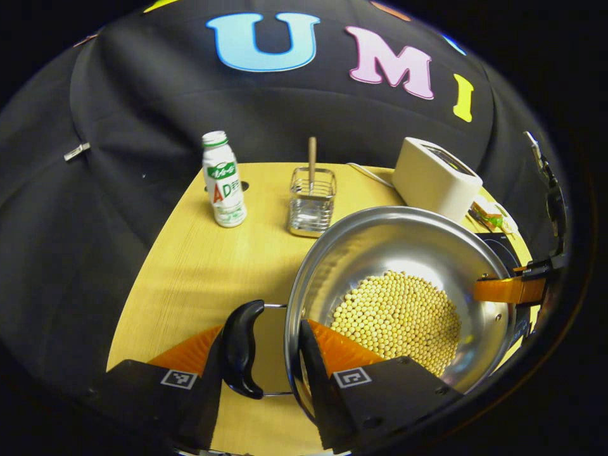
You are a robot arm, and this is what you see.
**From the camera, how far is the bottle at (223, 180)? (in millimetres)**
307 mm

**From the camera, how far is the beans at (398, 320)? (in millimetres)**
187 mm

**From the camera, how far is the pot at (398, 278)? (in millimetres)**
230 mm

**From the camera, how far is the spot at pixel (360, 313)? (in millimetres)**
190 mm

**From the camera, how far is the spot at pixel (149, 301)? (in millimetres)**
227 mm

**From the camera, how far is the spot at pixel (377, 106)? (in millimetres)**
545 mm

